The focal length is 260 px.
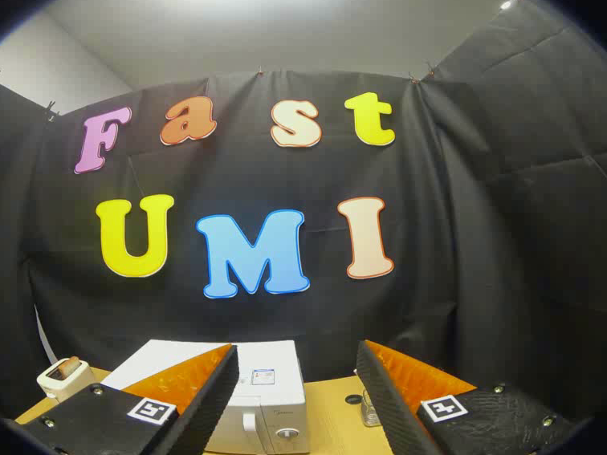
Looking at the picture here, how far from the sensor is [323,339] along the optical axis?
0.79 metres

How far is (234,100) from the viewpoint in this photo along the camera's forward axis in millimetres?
871

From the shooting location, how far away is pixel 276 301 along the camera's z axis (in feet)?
2.60

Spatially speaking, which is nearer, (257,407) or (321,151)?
(257,407)

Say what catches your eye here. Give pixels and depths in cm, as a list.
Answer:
- closed white microwave (254,408): 32.5 cm

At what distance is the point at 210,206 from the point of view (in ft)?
2.64

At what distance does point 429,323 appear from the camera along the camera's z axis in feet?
2.58

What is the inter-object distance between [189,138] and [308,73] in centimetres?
58.1

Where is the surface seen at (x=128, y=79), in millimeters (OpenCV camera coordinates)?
(-1409, -1425, 1432)

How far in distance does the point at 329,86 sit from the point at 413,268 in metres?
0.88

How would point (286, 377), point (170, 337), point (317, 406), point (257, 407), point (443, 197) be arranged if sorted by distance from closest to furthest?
point (257, 407)
point (286, 377)
point (317, 406)
point (170, 337)
point (443, 197)

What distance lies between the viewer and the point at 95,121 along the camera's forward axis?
76.9 cm

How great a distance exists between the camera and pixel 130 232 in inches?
29.58

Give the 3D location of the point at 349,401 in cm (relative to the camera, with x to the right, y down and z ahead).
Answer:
(13.6, 56.8, 58.6)

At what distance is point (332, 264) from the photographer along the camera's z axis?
0.83 metres

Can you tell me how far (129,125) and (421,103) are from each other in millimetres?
1185

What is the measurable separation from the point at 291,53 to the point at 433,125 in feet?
3.04

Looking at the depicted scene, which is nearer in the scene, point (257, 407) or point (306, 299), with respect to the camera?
point (257, 407)
